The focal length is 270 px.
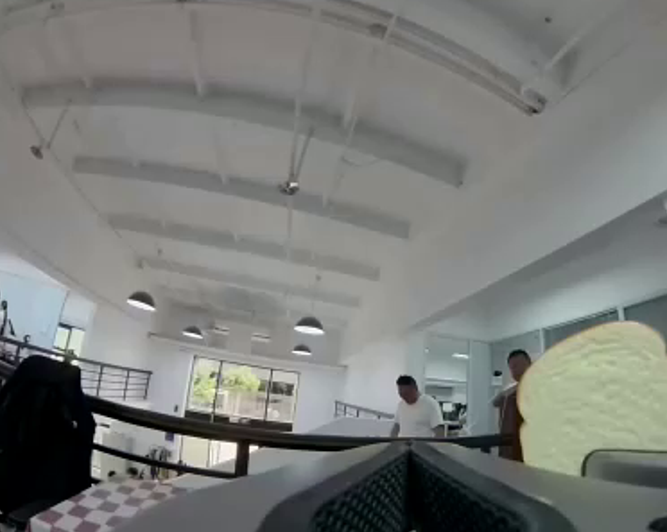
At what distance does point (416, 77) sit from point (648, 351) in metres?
2.479

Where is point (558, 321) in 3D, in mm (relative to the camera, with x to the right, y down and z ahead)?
(3054, 681, 2822)

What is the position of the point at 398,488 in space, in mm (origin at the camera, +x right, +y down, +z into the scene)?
(20, 83, 79)

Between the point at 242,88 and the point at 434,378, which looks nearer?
the point at 242,88

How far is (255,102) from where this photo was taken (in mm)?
2558

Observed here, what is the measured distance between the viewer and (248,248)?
15.950ft

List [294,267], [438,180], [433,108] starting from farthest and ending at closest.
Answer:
1. [294,267]
2. [438,180]
3. [433,108]

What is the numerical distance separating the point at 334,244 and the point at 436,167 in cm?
233.4

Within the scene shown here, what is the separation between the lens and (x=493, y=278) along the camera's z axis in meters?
1.974

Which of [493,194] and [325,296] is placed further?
[325,296]

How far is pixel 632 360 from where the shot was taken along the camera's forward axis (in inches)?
3.21

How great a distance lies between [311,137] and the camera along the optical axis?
2624mm

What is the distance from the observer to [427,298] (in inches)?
120.70

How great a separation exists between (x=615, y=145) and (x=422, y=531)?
6.678 ft

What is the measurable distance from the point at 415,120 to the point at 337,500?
275.5cm

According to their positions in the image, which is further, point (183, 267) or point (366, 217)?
point (183, 267)

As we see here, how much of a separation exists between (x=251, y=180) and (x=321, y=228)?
1.204m

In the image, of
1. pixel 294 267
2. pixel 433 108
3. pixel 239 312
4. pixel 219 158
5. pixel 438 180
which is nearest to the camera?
pixel 433 108

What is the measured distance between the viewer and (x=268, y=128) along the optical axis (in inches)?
110.50

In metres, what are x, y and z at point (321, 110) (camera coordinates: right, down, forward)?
(-0.160, -1.477, 2.515)

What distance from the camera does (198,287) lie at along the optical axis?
6.189m

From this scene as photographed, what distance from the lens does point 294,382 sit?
236.93 inches

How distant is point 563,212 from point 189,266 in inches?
240.78
